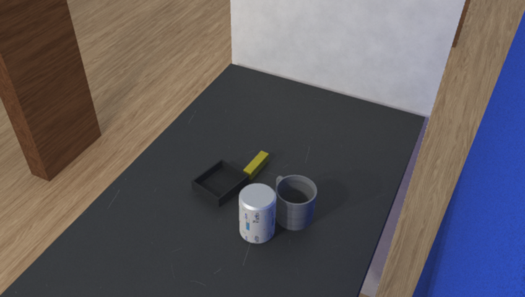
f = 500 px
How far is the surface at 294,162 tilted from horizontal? 0°
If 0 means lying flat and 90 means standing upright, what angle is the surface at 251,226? 90°
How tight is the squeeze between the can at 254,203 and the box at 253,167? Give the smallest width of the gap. 11.4 centimeters
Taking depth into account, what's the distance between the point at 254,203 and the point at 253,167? 21.1 centimeters
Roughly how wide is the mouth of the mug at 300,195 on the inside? 7.9 centimeters
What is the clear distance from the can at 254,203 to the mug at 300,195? 1.0 centimeters
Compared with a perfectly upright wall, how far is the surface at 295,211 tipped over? 1°
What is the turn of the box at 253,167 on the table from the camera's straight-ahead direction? 31°
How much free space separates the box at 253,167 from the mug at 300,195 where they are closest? 7.7 centimeters
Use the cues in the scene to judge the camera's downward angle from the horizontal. 42°
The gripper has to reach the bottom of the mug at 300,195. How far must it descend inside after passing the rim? 8.1 centimeters
